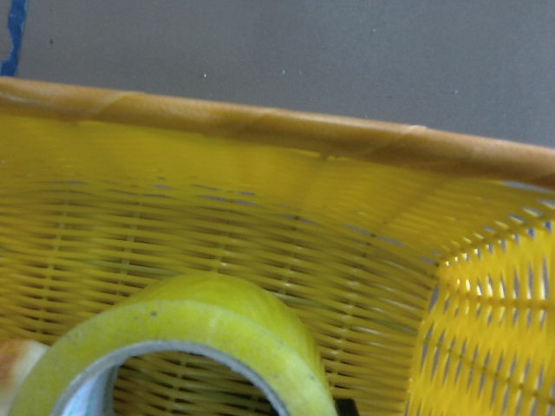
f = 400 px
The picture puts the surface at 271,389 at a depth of 10.8 cm.
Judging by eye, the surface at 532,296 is 13.6 cm from the camera.
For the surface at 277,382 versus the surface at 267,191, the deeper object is the surface at 267,191.
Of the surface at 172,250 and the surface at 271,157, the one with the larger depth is the surface at 172,250.
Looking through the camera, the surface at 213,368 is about 18.0 cm away.
